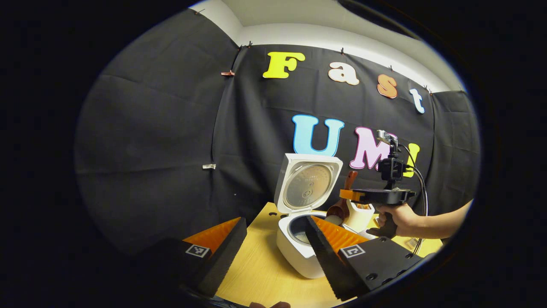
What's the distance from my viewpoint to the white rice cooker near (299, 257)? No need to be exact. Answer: 11 inches
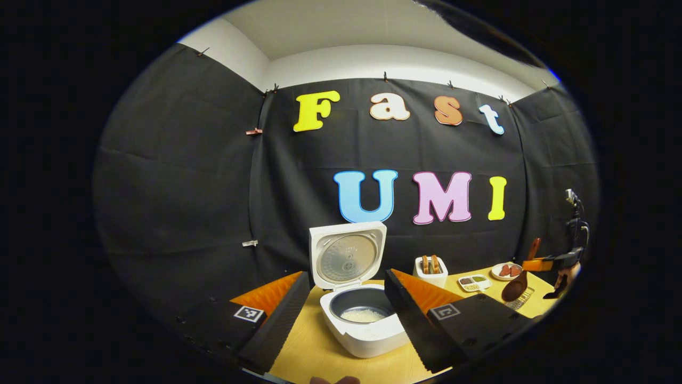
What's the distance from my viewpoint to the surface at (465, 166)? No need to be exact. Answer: 31 inches
